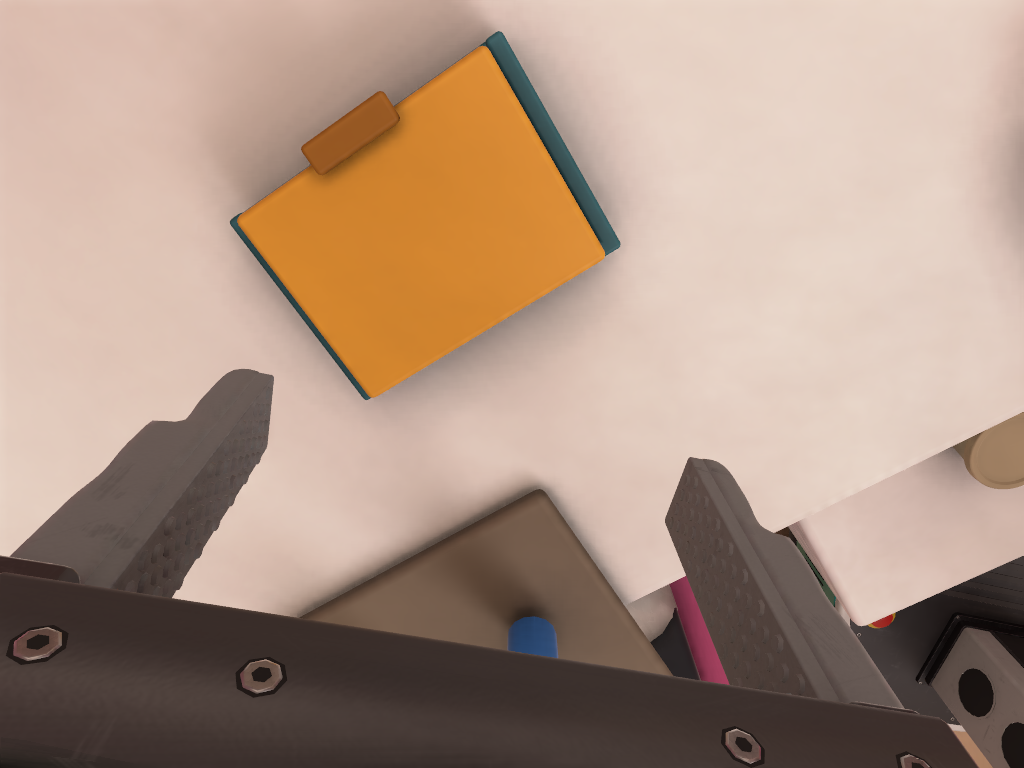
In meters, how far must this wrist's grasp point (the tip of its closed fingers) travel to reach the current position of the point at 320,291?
0.154

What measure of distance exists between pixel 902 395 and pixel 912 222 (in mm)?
91

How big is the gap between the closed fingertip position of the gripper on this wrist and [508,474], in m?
0.212

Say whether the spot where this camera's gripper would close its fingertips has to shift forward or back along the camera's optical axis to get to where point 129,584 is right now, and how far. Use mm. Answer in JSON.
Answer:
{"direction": "back", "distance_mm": 70}

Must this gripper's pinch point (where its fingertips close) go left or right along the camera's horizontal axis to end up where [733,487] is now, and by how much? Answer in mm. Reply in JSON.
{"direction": "right", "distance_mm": 59}

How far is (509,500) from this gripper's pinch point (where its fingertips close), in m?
0.221

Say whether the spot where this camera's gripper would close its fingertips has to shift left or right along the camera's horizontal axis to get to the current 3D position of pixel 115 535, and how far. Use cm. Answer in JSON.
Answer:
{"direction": "left", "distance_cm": 4.9}

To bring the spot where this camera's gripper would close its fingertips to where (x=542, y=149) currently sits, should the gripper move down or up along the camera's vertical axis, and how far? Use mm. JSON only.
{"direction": "up", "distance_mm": 110}

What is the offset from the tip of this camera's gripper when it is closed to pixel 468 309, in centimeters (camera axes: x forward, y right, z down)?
(12.5, -1.1, -4.9)

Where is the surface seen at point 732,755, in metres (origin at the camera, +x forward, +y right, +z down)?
(0.070, 0.023, 0.039)

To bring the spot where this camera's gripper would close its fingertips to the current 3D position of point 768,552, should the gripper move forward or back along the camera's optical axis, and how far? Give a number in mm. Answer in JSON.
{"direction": "back", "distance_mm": 33}

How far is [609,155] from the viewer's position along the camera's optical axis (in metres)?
0.312

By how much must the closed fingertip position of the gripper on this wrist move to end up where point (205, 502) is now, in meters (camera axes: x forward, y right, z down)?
(-0.042, -0.048, 0.005)

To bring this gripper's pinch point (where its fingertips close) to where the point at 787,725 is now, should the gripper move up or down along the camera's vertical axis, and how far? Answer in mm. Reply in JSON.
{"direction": "down", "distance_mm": 22}

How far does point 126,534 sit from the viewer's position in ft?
0.319

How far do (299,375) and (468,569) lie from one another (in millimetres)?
143

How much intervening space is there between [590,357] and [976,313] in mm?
196

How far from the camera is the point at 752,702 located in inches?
3.04

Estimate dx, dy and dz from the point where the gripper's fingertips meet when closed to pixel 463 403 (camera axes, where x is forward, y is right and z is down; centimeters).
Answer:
(19.4, -1.8, -0.6)

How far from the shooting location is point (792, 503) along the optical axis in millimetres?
380
